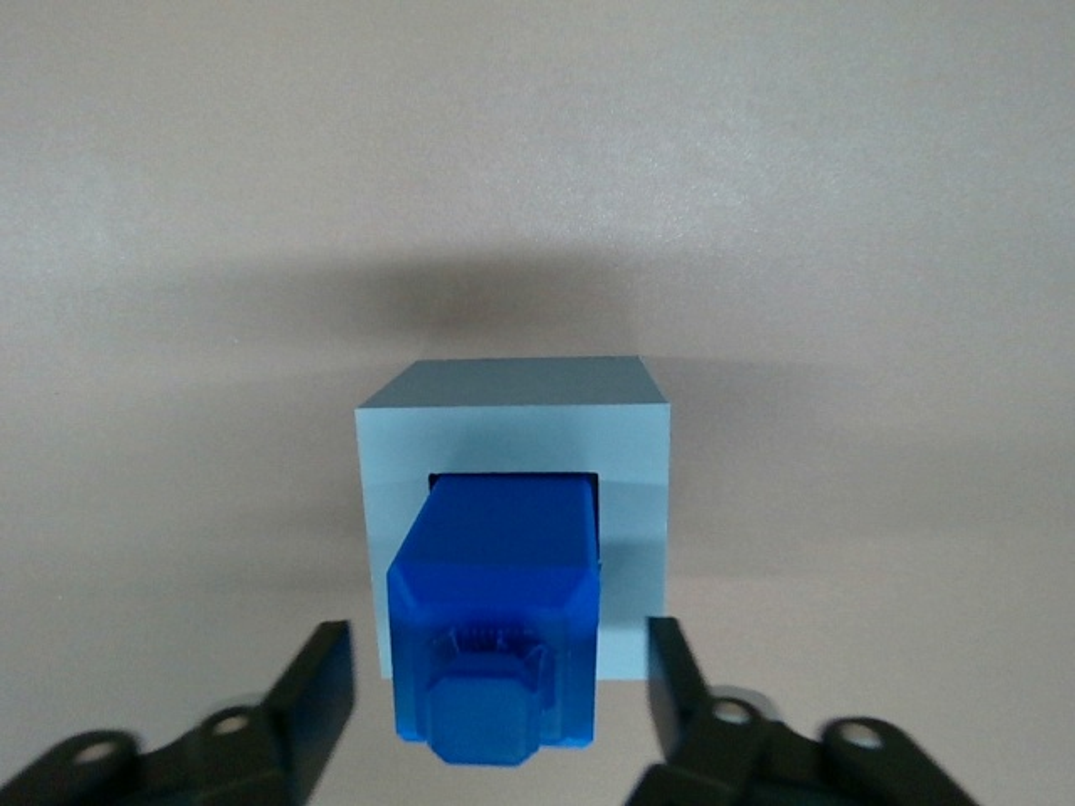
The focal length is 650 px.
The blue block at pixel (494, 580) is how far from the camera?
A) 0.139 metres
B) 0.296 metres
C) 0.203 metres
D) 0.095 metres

A

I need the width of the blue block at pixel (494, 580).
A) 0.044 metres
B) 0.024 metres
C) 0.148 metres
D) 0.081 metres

A

